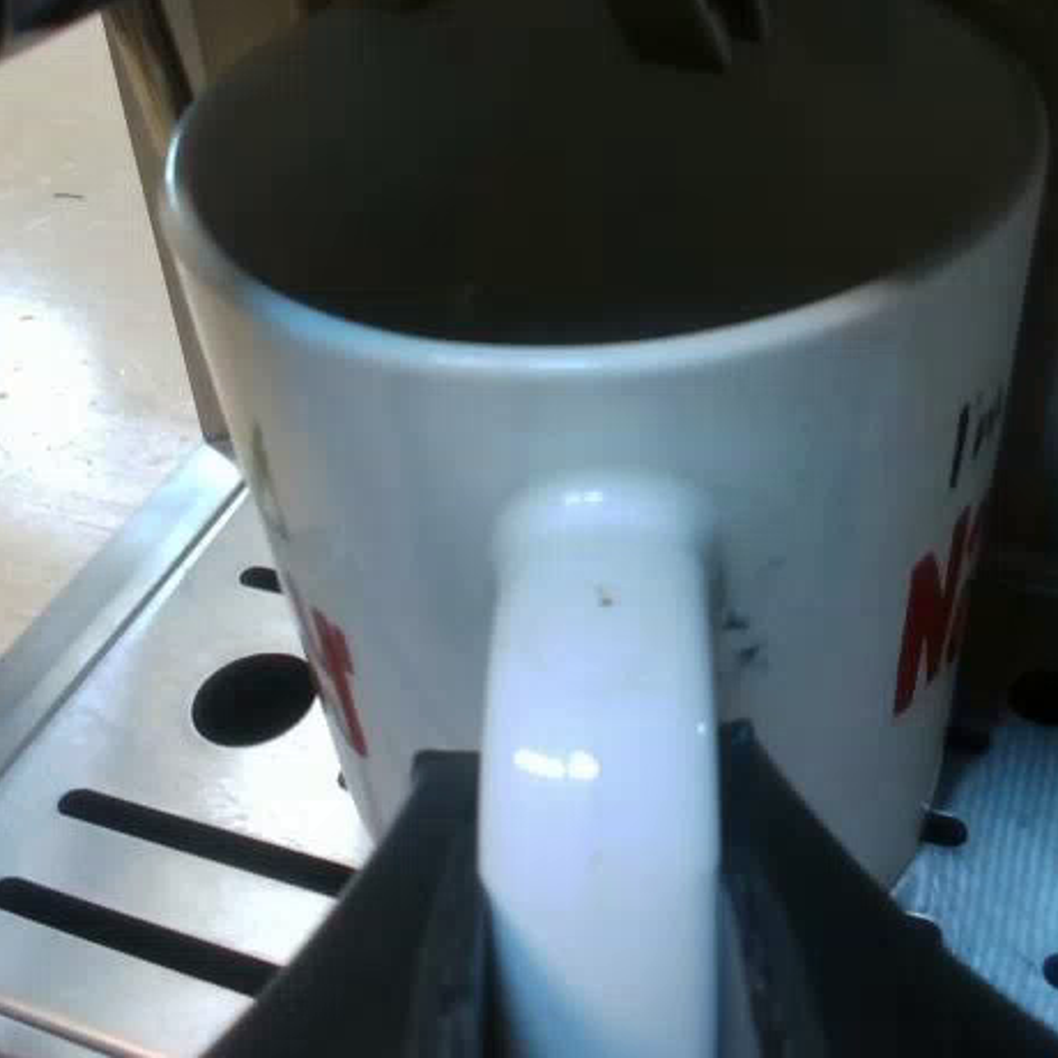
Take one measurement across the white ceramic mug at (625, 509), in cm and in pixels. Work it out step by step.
True span ≈ 7.4 cm
Endpoints: (263, 509), (980, 509)
Apparent span = 980 - 263 = 717 px
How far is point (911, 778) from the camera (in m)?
0.17
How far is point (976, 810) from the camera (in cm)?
18.4
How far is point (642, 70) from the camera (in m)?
0.15
